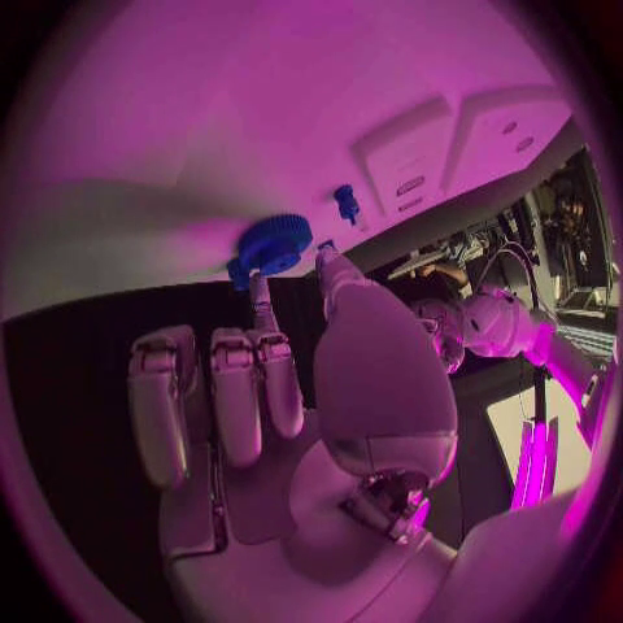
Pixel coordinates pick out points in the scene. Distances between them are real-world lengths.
The straight-line distance between the spot at (153, 230) and the spot at (426, 190) is 0.199 metres.
Measured from the camera, the spot at (316, 181) is 0.092 metres away.
Measured from the camera, the farther of the spot at (153, 230) and the spot at (331, 197) is the spot at (331, 197).
